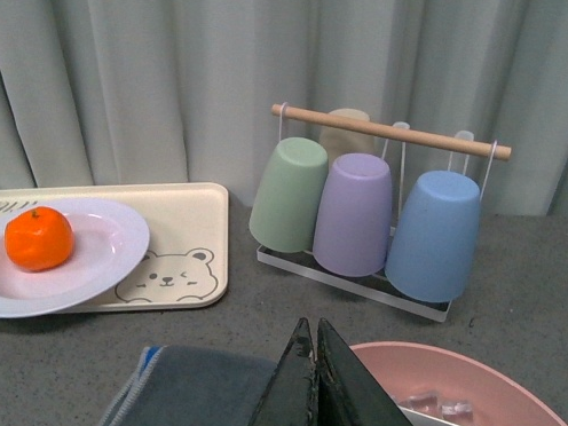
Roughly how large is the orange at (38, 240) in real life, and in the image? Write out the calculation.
Physical size ≈ 7.2 cm
Edge pixels: (29, 210), (48, 268)
Size in pixels = √((48 − 29)² + (268 − 210)²) = 61 px
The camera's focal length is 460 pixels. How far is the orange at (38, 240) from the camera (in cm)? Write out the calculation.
Depth = focal length × physical size / size in pixels = 460 × 7.2 / 61 = 54.3 cm
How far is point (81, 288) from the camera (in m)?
0.483
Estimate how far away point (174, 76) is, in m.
0.610
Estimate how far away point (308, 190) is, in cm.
45.7
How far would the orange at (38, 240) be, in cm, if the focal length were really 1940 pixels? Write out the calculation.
Depth = focal length × physical size / size in pixels = 1940 × 7.2 / 61 = 229.0 cm
